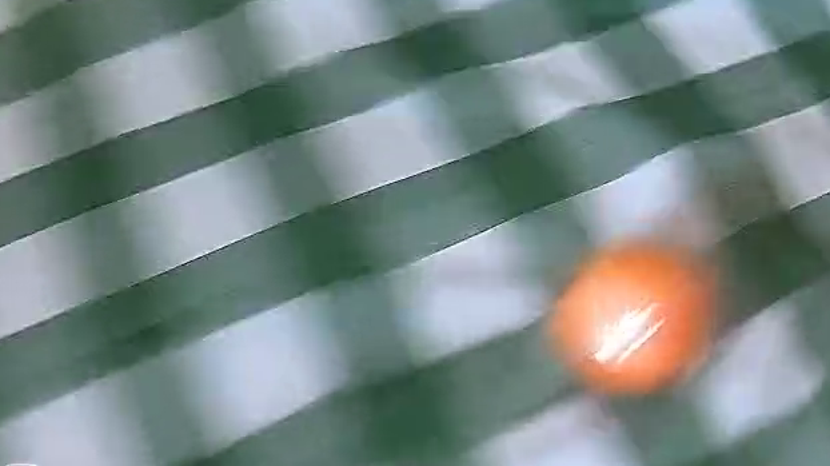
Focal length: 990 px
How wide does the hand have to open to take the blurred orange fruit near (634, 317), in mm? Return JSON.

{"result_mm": 46}

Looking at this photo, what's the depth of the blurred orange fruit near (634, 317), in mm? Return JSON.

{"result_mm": 249}

